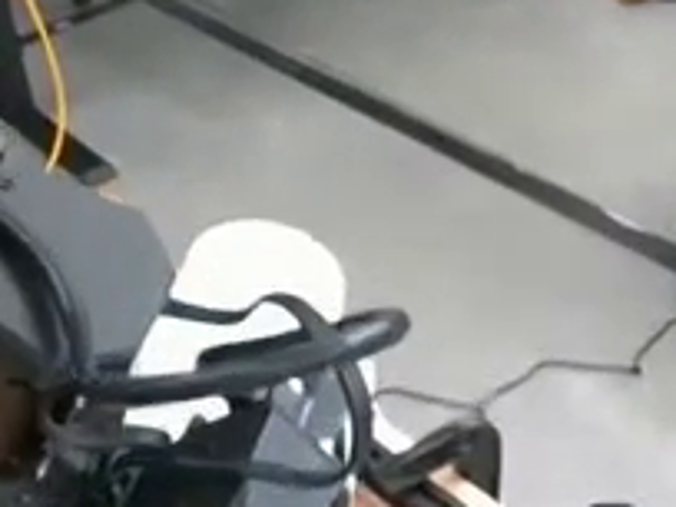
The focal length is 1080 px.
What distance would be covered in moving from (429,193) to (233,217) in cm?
42.4

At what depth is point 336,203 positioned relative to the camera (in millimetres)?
2347

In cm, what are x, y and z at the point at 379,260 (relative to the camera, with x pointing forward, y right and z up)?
(219.1, 7.9, -1.7)

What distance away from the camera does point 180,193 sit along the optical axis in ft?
7.920

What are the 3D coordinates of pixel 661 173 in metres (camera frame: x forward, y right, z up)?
(2.364, 0.679, 0.163)

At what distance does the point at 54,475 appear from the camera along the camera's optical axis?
0.975 feet

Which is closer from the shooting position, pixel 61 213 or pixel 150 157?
pixel 61 213

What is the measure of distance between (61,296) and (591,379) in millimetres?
1721

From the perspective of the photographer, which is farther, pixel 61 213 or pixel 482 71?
pixel 482 71

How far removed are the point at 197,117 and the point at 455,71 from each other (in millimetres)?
655

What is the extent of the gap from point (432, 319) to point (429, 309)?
3.2 cm

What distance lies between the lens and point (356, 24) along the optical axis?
9.824ft

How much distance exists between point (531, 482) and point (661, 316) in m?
0.483

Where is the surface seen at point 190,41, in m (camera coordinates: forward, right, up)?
(3.000, -0.413, 0.579)

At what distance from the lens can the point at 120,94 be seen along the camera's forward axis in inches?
109.74

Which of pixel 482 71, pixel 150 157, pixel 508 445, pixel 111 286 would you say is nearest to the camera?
pixel 111 286

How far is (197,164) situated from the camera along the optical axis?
2.510 m

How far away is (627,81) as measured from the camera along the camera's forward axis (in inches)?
105.69

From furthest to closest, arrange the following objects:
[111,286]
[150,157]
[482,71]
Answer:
[482,71] → [150,157] → [111,286]

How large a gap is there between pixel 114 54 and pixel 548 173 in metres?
1.263

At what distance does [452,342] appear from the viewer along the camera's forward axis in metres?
1.983

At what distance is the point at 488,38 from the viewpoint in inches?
114.02

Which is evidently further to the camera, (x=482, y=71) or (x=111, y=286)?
(x=482, y=71)
